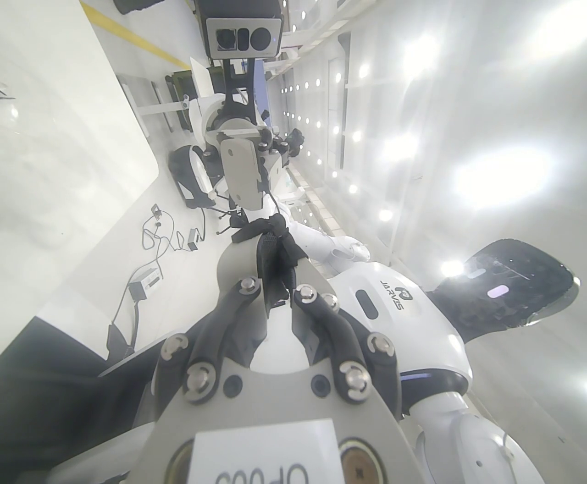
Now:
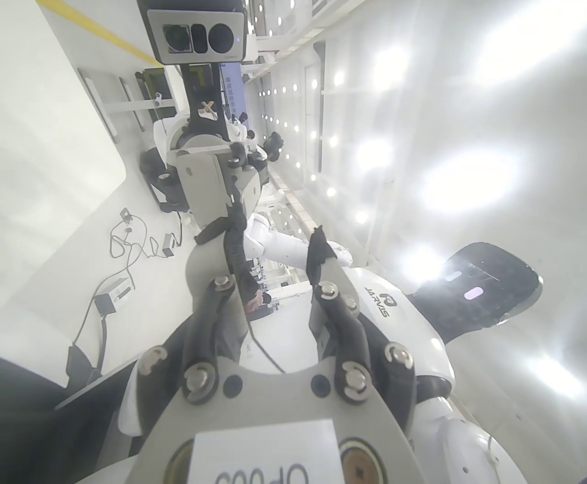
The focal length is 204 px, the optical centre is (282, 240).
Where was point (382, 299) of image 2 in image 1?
[398, 292]
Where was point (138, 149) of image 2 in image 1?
[167, 149]
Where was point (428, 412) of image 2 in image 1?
[439, 406]
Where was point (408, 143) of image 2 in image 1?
[439, 136]
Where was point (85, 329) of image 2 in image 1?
[121, 312]
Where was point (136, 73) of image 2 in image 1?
[166, 77]
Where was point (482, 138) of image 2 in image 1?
[525, 128]
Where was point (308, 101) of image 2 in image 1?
[331, 96]
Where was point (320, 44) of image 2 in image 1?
[345, 36]
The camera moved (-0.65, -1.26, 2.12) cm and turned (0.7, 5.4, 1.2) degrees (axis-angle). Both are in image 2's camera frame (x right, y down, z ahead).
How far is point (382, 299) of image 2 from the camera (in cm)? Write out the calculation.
Match in image 1: (398, 292)
Lens distortion: small
Corrected for the turn = (398, 292) rotated by (-0.7, -5.4, -1.2) degrees = (375, 290)
Parallax in y = 290 - 299 = -9 px, too small to triangulate
Depth ≈ 42.1 cm
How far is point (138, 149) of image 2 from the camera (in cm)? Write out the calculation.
Match in image 1: (167, 149)
Lens distortion: small
Corrected for the turn = (167, 149) rotated by (-0.7, -5.4, -1.2) degrees = (139, 149)
Parallax in x = 139 - 138 = 1 px, too small to triangulate
Depth ≈ 213.8 cm
